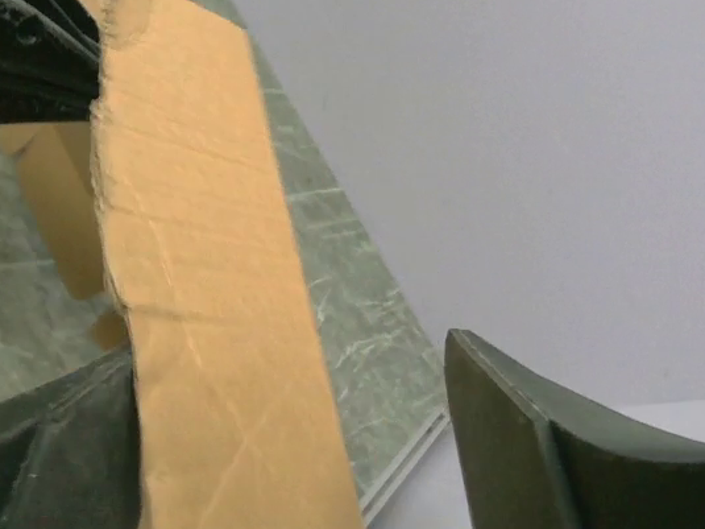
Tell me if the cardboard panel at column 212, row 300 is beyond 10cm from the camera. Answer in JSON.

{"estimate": true}

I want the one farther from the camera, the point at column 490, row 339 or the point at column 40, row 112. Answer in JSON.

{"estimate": "point at column 490, row 339"}

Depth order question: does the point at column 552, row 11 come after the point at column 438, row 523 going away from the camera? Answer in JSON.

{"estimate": false}

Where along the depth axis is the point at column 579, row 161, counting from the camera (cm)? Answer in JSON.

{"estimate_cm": 59.0}

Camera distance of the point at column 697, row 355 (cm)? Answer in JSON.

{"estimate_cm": 60.5}

